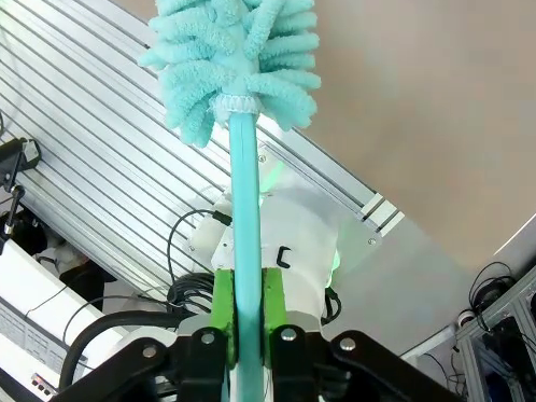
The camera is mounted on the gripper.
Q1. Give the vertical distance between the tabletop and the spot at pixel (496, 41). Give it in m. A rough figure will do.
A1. 0.14

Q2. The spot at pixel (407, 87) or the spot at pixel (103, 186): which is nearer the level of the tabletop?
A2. spot at pixel (103, 186)

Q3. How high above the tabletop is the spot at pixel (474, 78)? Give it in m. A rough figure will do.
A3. 0.14

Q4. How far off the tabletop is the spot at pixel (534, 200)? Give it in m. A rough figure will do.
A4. 0.14

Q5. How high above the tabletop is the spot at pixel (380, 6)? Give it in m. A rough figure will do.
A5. 0.14

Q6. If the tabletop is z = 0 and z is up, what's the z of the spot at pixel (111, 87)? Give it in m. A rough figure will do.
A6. 0.00

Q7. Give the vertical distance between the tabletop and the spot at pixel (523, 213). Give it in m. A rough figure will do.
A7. 0.14

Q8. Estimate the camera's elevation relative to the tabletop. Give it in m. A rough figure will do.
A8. 0.52

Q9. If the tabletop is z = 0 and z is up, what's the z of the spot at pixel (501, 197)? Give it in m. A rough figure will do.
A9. 0.14

